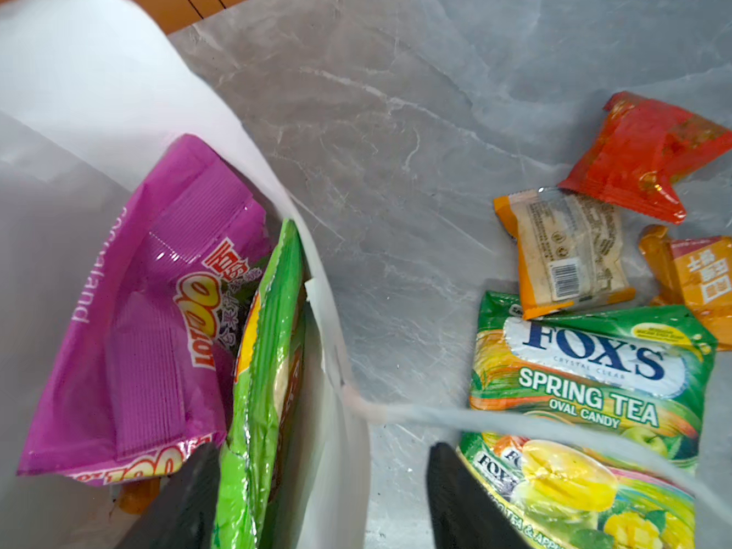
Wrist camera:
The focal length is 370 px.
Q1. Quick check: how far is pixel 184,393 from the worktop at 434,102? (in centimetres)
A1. 31.5 centimetres

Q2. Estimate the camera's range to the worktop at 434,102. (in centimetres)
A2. 34.6 centimetres

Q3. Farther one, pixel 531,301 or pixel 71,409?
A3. Pixel 531,301

